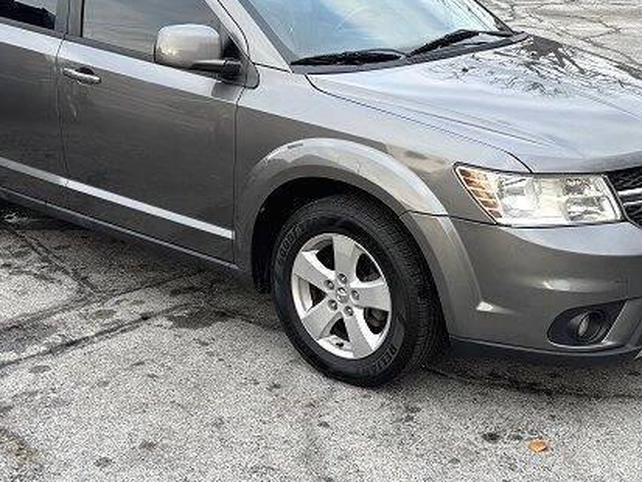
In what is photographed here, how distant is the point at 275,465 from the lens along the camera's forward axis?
376cm

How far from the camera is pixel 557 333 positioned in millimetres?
3824

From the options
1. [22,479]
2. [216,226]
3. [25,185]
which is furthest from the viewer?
[25,185]

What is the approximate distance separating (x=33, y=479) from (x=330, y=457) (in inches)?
38.9

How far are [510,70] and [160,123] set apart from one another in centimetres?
147

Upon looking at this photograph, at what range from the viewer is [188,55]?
432 cm

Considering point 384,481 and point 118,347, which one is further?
point 118,347

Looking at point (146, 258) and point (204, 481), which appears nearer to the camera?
point (204, 481)

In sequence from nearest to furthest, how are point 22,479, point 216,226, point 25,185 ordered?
point 22,479 → point 216,226 → point 25,185

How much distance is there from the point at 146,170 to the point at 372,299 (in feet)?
4.13

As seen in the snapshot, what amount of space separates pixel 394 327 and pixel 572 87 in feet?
3.93

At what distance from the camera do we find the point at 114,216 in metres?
5.00

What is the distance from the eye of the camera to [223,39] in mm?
4470

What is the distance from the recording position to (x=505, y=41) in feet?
16.7

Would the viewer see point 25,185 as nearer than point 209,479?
No

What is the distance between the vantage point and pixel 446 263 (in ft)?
12.6

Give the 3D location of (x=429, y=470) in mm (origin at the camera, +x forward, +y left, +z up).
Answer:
(3730, -361, -761)

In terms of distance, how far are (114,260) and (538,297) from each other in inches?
105

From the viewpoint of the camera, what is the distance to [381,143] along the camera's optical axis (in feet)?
13.1

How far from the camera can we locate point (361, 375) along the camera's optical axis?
423 centimetres

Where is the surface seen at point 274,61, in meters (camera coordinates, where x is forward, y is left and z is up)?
(4.37, 0.18, 0.71)

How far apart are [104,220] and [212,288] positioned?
64 cm

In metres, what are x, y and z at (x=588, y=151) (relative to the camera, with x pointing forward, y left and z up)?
(3.80, -0.91, 0.31)
